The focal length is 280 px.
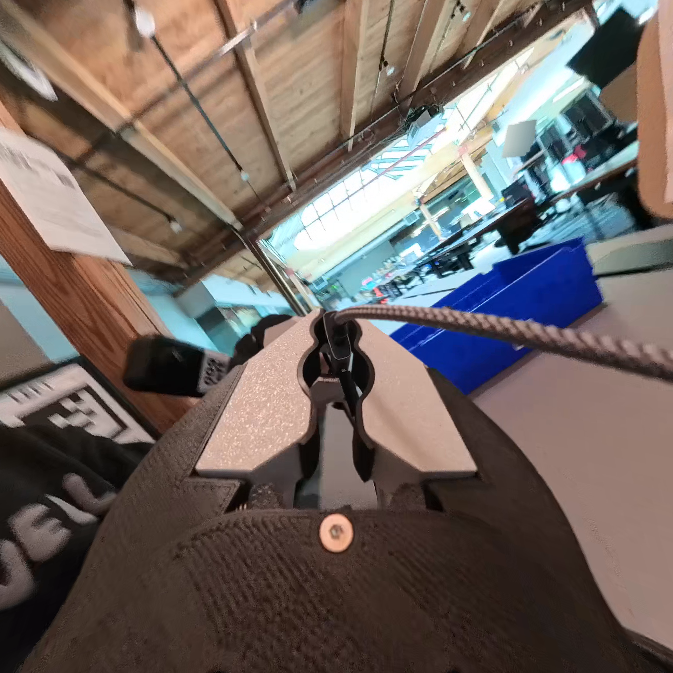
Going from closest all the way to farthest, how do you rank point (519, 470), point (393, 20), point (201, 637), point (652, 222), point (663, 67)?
1. point (201, 637)
2. point (519, 470)
3. point (663, 67)
4. point (652, 222)
5. point (393, 20)

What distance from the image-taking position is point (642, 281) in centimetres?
40.0

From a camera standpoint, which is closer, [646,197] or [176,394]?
[176,394]

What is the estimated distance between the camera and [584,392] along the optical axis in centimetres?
28.7

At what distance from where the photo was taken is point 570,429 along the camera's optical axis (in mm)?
259

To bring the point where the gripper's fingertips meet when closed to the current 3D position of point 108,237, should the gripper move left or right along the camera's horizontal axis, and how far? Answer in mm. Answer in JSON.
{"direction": "left", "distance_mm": 764}

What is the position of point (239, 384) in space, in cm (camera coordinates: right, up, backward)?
(-3.0, -1.5, -8.7)

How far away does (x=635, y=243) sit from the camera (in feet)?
1.729

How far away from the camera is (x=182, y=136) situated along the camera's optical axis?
308.9cm

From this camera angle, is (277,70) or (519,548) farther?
(277,70)

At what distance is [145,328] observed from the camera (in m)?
0.855

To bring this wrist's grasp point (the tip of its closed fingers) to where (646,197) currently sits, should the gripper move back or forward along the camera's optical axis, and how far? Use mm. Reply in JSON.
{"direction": "forward", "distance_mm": 175}

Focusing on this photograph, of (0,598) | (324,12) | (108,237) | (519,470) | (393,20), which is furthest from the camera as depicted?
(393,20)

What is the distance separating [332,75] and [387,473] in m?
4.944

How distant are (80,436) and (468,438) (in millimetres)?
510

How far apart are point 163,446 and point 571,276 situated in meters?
0.514

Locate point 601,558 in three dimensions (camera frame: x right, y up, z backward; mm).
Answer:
(157, -132, -168)

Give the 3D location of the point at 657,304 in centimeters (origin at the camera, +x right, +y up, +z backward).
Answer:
(38.4, 3.9, -33.7)

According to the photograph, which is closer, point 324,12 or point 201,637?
point 201,637

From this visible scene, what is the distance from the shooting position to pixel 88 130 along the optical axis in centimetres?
244.6

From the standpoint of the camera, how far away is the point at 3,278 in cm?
267.4

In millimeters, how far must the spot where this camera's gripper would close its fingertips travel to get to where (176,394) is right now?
161

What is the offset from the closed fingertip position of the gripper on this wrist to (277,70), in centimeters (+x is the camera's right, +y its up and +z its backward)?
(-64.4, 290.6, -294.5)

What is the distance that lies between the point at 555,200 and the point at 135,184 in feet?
13.542

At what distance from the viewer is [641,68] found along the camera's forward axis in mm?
319

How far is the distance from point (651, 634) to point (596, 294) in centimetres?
41.2

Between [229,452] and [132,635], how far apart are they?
3.1 cm
